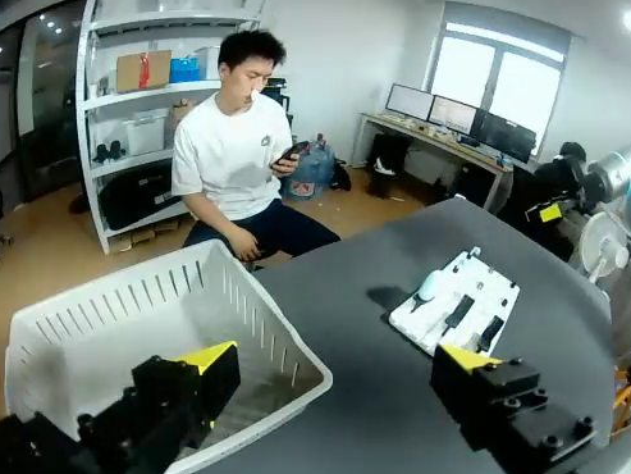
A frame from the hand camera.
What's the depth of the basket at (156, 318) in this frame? Roughly 12.1 in.
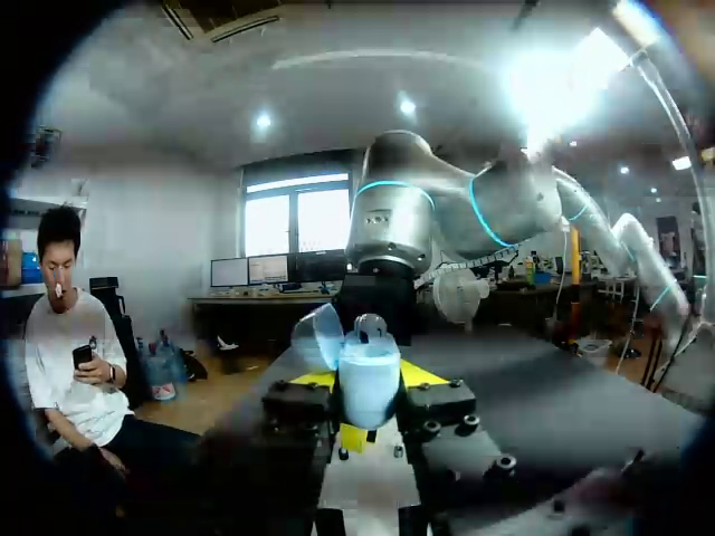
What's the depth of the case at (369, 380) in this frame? Roughly 3.3 in.
